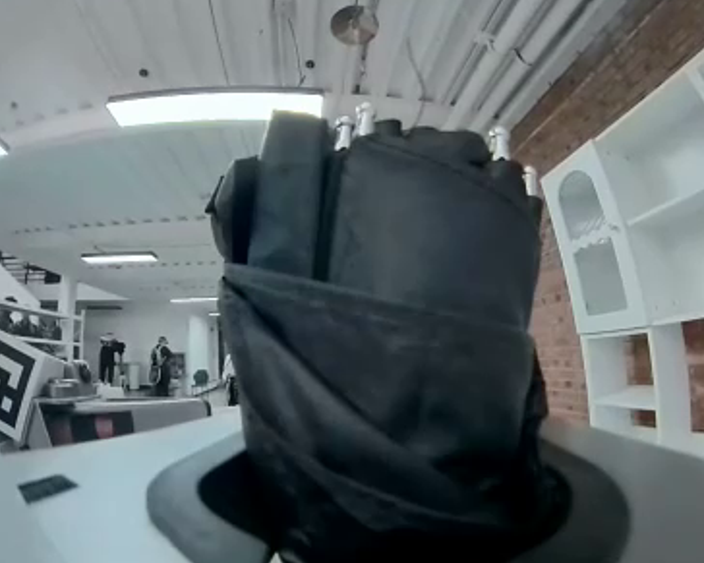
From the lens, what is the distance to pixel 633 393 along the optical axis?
2.372 ft

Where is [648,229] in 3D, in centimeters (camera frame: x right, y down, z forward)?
(94.8, -15.5, 64.4)

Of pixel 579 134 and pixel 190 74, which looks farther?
pixel 190 74

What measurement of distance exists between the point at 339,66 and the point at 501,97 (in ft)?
3.151

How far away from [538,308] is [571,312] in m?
0.250

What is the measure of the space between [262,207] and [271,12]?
1.723m

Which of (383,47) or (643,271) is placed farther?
(383,47)

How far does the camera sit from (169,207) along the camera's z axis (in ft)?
10.106

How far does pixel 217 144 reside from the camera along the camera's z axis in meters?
2.130

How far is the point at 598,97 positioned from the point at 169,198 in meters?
3.698

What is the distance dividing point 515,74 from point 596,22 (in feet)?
1.543

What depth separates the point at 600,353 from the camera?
843 millimetres

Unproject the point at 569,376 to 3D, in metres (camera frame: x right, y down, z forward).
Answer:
(1.111, 0.516, 1.232)

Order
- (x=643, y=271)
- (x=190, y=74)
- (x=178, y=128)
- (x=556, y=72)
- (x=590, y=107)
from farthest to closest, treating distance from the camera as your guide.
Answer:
(x=178, y=128), (x=190, y=74), (x=556, y=72), (x=590, y=107), (x=643, y=271)

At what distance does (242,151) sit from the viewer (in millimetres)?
2272

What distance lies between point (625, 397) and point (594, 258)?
0.507 metres

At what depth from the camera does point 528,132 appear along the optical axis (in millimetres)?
1389

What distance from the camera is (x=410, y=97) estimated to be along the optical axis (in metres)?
1.753

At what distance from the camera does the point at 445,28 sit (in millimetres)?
1205

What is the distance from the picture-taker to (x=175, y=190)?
9.018 ft

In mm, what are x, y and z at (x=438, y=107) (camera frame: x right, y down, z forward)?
(581, -1220, 1763)

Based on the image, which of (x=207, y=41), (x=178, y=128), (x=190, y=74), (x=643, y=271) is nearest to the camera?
(x=643, y=271)

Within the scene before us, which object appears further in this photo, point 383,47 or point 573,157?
point 383,47
